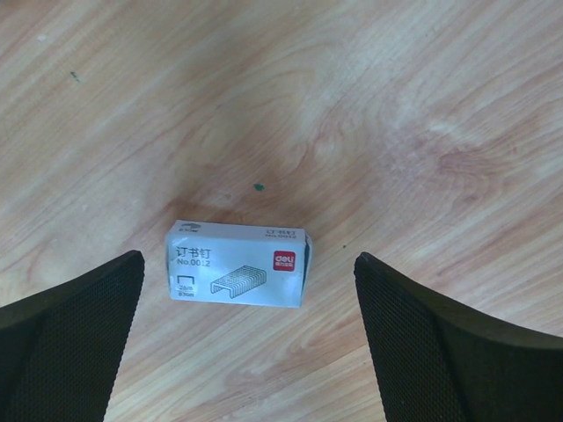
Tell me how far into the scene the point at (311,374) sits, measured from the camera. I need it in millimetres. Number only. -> 191
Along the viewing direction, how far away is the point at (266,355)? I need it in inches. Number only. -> 7.4
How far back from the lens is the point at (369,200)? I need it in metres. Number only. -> 0.156
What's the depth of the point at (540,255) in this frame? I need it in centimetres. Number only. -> 16.4
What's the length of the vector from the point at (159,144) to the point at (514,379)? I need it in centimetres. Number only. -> 13.3
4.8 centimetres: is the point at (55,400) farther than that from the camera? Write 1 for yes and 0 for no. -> 1
